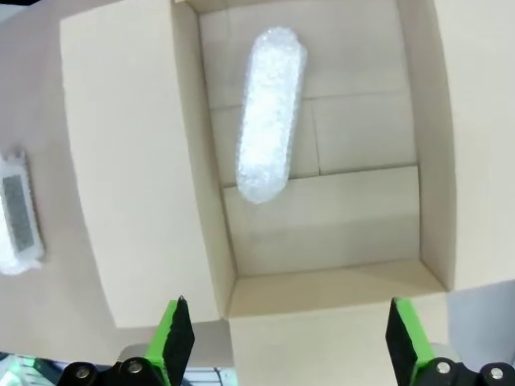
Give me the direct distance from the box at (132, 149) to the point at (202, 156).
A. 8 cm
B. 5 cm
A.

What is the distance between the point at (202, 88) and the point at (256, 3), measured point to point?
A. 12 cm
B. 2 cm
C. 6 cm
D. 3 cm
A.

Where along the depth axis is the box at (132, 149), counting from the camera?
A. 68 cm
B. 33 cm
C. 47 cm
B.

